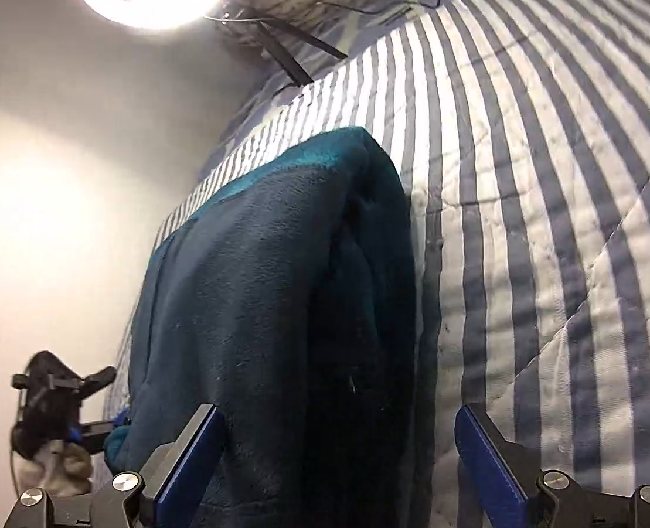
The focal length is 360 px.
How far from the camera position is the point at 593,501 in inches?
2.16

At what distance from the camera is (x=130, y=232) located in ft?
2.345

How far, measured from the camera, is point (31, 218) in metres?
0.554

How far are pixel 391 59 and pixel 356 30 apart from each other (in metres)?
0.301

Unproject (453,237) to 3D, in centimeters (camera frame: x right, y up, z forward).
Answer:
(6.2, 1.4, 17.0)

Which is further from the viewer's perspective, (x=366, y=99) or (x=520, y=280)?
(x=366, y=99)

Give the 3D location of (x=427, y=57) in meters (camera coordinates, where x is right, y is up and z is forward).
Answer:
(0.095, 0.202, 0.303)

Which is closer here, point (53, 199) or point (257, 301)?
point (257, 301)

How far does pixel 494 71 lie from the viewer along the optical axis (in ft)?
0.722

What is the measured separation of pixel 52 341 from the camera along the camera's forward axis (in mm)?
536

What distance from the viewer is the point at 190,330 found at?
0.475 feet

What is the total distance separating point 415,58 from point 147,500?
388 millimetres

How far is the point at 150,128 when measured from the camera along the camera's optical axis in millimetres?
805

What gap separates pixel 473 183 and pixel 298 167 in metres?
0.091

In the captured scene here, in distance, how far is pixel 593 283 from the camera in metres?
0.109

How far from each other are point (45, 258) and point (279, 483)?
2.330 ft

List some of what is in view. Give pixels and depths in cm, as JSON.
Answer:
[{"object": "blue-and-white striped quilt", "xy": [611, 227], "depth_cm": 11.3}]

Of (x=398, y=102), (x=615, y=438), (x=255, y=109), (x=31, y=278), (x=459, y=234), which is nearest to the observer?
(x=615, y=438)
